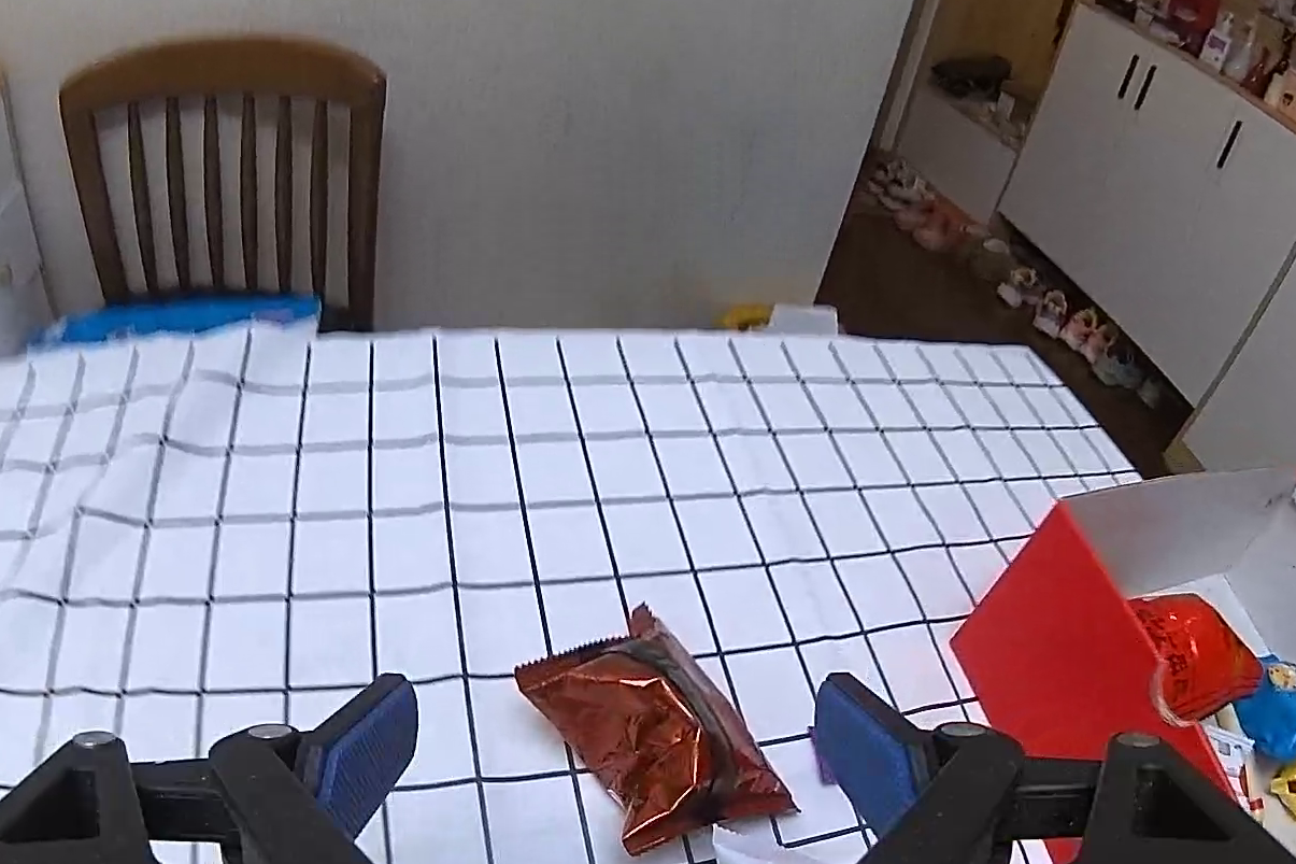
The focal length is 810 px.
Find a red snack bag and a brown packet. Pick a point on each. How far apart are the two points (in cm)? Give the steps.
Red snack bag: pixel (1208, 668), depth ≈ 29.5 cm
Brown packet: pixel (635, 707), depth ≈ 26.9 cm
Offset across the image ≈ 26.9 cm
Depth offset = 29.5 − 26.9 = 2.6 cm
Distance = √(offset across the image² + depth offset²) = √(26.9² + 2.6²) = 27.0 cm
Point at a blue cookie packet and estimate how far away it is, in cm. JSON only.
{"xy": [1280, 717], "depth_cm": 31.9}
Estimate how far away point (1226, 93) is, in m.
1.356
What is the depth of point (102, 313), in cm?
87.8
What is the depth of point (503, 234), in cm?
109.8
